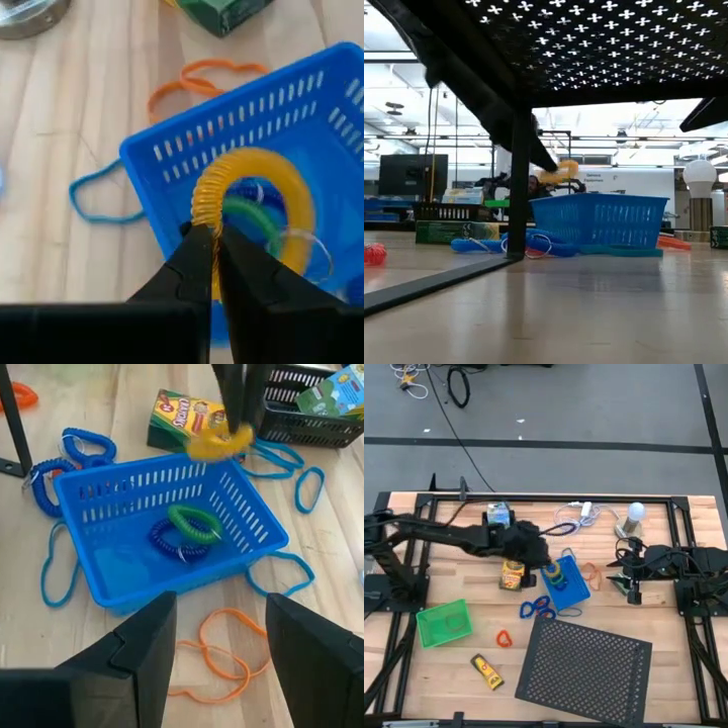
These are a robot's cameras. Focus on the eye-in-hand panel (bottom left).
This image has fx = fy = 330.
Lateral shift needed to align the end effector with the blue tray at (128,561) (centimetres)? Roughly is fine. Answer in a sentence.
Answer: The side offset from the fingertips to the blue tray at (128,561) works out to 7 centimeters left.
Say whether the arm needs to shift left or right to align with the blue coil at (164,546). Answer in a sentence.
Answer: The lateral correction needed for the blue coil at (164,546) is to the left.
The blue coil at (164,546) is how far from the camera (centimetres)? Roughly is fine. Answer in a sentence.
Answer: The blue coil at (164,546) has a depth from the camera of 28 centimeters.
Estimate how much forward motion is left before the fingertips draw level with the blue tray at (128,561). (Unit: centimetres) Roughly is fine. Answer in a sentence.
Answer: Looking down the gripper's axis, the fingertips are behind the blue tray at (128,561) by 16 centimeters.
